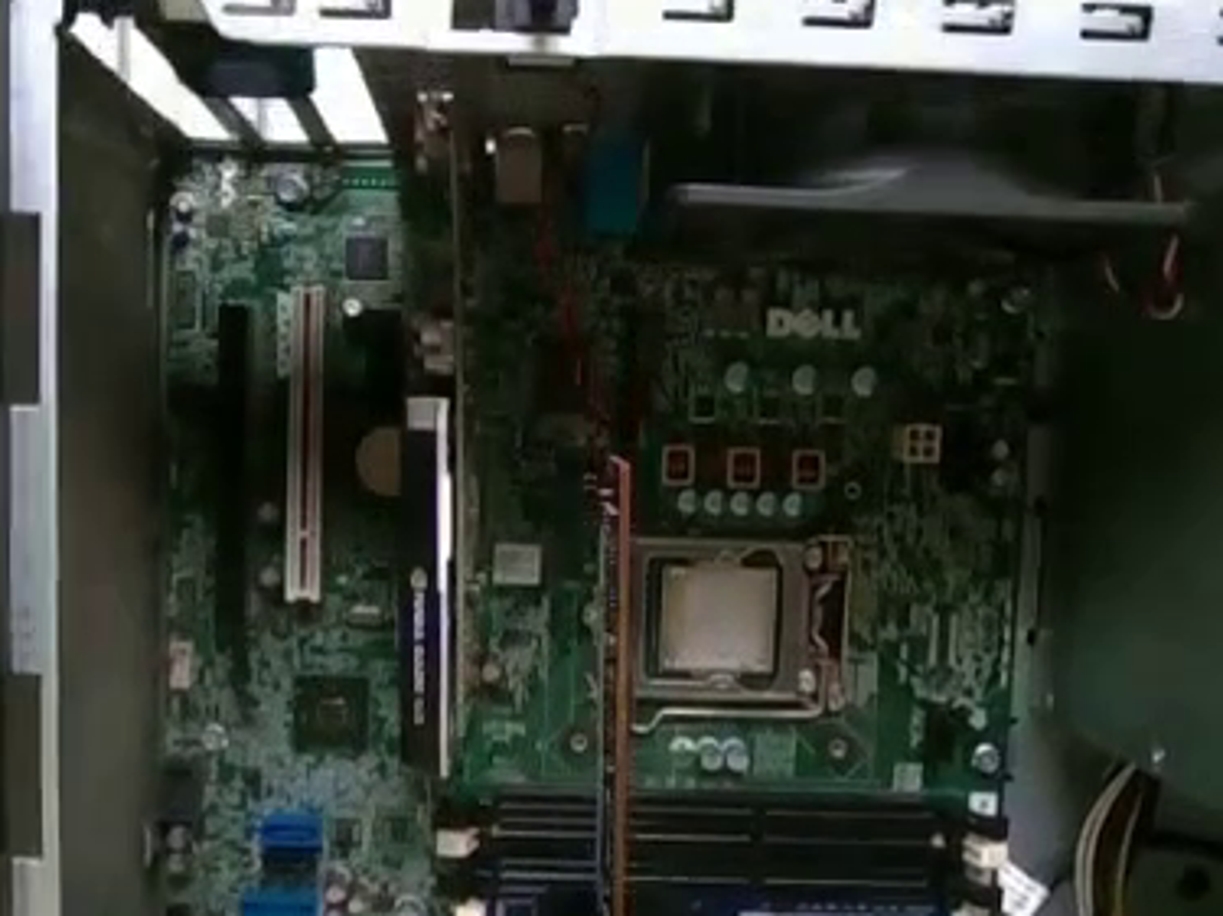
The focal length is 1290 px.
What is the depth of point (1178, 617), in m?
0.30
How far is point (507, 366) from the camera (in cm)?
36.4
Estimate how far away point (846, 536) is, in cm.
36.5
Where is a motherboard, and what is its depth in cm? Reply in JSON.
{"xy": [415, 383], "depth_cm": 31.0}
